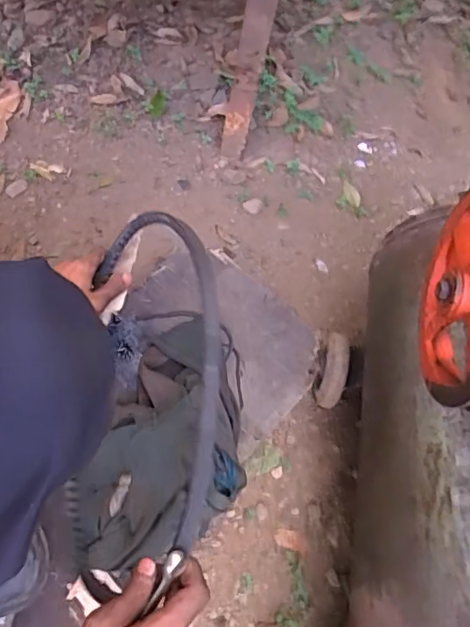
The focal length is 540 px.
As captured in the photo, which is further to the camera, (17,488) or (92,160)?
(92,160)

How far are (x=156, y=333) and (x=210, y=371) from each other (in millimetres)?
321

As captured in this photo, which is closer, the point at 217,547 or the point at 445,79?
the point at 217,547

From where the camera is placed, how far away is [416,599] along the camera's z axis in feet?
1.430

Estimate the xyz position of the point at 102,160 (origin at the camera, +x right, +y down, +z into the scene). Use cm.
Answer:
(-22.8, -26.3, 86.6)

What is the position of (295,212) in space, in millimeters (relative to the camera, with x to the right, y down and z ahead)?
(88, -166, 871)

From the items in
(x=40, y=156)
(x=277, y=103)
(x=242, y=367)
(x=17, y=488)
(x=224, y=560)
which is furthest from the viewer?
(x=277, y=103)

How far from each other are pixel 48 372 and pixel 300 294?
608mm

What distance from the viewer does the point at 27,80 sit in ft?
2.967

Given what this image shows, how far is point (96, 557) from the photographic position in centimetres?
59.0

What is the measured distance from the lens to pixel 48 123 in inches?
34.45

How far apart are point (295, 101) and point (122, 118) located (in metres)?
0.310

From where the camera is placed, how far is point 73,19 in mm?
979

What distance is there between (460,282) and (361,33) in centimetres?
83.2

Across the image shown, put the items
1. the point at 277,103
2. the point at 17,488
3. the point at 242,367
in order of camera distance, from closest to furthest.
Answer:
the point at 17,488
the point at 242,367
the point at 277,103

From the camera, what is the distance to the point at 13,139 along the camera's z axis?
2.791 feet

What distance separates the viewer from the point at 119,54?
0.969 metres

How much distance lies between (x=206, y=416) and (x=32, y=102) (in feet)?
2.409

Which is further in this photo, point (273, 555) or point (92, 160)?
point (92, 160)

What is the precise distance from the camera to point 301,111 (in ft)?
3.103

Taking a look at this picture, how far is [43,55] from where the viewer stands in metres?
0.935

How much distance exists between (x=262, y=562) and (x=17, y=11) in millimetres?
1052

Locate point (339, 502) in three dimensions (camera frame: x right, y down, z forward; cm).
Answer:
(11.7, 22.4, 71.8)
